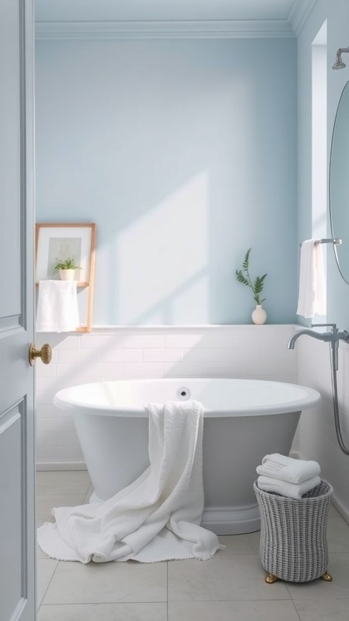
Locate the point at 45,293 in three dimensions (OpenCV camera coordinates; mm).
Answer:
(-812, -105, 3977)

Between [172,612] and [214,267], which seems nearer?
[172,612]

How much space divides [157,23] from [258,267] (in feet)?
5.61

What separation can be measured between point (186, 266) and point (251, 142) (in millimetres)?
929

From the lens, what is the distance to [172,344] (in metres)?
4.16

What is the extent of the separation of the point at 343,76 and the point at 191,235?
4.83ft

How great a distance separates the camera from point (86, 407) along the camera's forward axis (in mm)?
2955

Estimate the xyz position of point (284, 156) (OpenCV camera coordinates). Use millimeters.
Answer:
(733, -1024, 4203)

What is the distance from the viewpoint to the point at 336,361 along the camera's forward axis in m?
3.06

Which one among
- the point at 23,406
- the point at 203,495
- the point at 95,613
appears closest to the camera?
the point at 23,406

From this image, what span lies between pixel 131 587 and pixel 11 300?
1.43 metres

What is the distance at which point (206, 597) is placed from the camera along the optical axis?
241 cm

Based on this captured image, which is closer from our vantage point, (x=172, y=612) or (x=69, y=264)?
(x=172, y=612)

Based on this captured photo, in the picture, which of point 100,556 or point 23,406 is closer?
point 23,406

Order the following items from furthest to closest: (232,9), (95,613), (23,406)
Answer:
(232,9) → (95,613) → (23,406)

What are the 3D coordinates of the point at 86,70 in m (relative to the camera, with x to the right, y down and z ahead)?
(-0.58, -1.59, 4.16)

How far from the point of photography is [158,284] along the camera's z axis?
4.23 metres

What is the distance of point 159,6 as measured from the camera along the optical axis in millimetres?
3922

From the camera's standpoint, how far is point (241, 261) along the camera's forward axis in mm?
4230

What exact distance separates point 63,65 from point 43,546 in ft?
9.79

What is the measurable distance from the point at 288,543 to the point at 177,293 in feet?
6.84

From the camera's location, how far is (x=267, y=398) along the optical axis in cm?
379

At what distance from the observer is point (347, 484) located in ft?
10.3
